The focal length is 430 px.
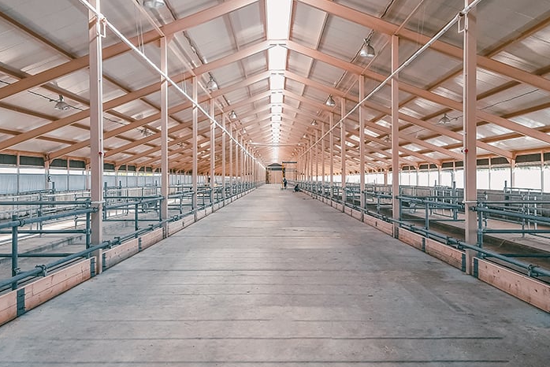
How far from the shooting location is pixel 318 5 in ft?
40.7

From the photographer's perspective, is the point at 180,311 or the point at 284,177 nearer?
the point at 180,311

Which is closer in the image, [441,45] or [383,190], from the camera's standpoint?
[441,45]

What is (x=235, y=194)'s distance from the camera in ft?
101

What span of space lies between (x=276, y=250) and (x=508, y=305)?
4.71 meters

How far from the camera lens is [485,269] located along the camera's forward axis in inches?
247

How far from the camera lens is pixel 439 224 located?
1758 cm

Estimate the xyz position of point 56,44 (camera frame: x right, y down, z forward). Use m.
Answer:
(-6.16, -3.89, 12.21)

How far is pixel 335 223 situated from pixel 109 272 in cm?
932

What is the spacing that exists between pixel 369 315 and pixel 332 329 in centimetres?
64

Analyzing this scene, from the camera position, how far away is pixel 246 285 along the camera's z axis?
19.5 ft

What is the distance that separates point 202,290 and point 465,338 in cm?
325

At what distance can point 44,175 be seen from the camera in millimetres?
26970

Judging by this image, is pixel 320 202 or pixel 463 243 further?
pixel 320 202

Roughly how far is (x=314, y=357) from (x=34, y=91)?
16568mm

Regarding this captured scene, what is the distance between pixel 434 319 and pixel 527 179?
31.2 m

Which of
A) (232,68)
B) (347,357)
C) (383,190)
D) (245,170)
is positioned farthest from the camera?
(245,170)

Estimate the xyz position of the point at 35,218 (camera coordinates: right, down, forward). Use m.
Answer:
(-2.99, 0.44, 5.27)

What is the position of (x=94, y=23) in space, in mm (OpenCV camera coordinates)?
(-3073, -2716, 7437)

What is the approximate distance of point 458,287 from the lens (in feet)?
19.5

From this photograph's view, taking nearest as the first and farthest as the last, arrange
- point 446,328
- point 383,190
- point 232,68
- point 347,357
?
point 347,357 < point 446,328 < point 232,68 < point 383,190

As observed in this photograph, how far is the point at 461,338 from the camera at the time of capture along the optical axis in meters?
3.93

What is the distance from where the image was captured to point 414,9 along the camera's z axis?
1125cm
